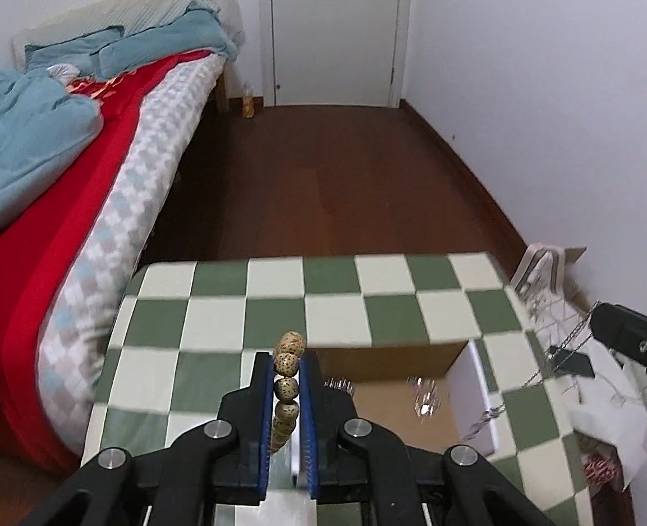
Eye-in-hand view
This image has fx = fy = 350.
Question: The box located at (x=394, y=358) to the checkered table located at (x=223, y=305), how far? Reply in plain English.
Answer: Approximately 21.7cm.

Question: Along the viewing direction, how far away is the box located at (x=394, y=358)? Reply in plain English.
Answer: 32.8cm, roughly.

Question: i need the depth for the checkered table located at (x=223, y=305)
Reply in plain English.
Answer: Close to 41.4cm.

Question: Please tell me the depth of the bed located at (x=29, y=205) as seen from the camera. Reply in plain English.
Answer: It's roughly 45.6cm from the lens.

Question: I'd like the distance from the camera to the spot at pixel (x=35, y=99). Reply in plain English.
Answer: It's 53.5cm away.

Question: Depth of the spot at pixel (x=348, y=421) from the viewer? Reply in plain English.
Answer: The depth is 7.6cm.

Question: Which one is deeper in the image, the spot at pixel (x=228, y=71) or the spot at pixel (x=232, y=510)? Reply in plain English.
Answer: The spot at pixel (x=228, y=71) lies farther out.

